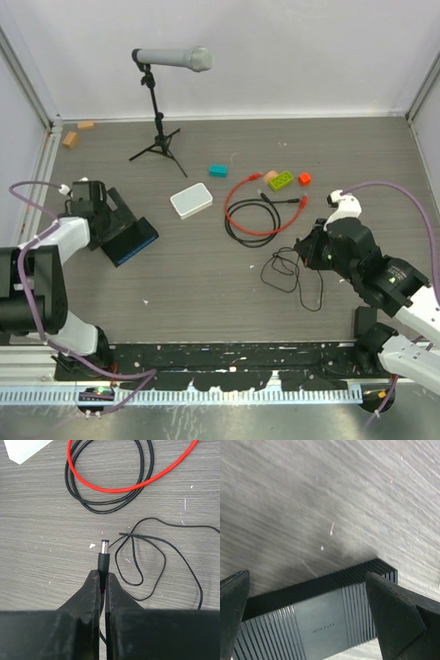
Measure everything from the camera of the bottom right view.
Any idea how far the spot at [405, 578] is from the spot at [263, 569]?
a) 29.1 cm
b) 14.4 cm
b
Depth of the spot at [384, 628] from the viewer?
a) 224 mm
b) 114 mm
b
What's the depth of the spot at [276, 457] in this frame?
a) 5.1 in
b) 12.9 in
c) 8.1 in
a
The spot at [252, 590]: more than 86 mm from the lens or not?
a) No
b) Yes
b
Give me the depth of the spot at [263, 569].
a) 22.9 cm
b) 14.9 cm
b
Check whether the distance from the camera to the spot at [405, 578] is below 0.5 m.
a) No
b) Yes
b
